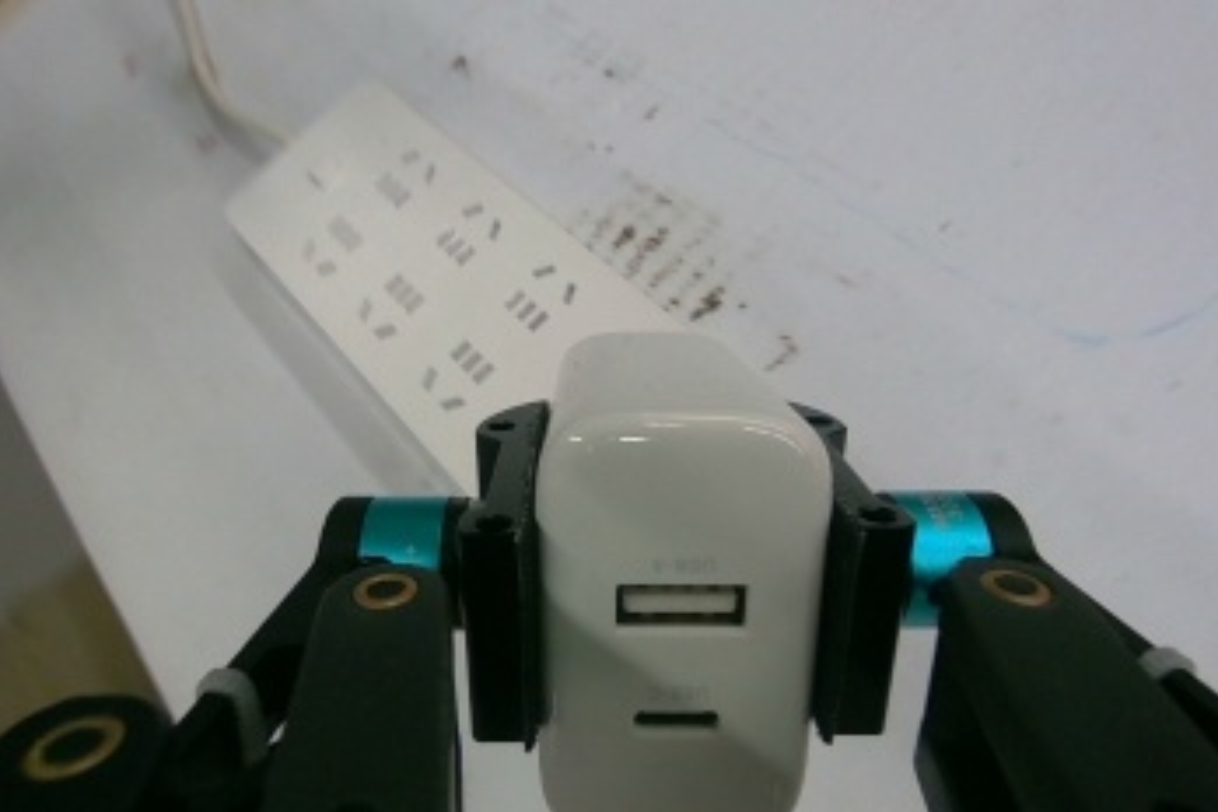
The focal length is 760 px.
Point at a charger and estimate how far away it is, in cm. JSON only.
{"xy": [684, 467], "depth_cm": 7.4}
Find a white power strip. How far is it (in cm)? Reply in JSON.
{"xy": [453, 288], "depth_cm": 26.9}
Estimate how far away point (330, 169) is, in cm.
30.7
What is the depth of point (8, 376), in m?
0.353
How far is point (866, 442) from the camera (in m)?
0.239
